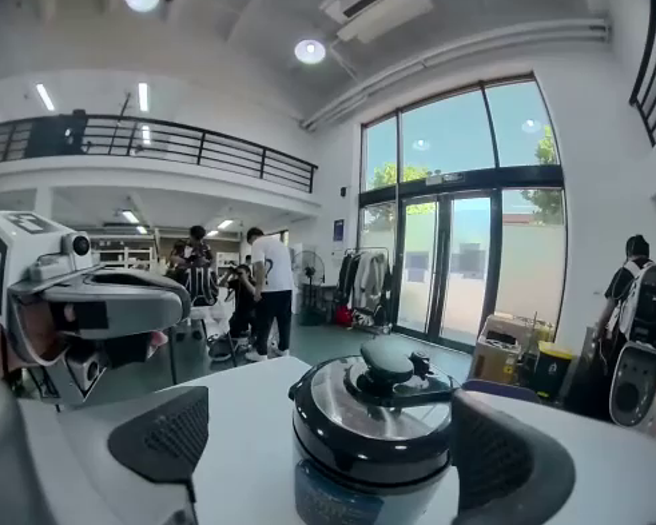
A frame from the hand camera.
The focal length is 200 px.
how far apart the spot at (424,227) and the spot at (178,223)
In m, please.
7.574m
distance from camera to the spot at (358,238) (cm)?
520.0cm
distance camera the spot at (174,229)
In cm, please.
627.7cm
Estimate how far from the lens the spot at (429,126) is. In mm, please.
3811mm
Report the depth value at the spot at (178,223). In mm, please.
6217mm
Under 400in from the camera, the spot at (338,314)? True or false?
true
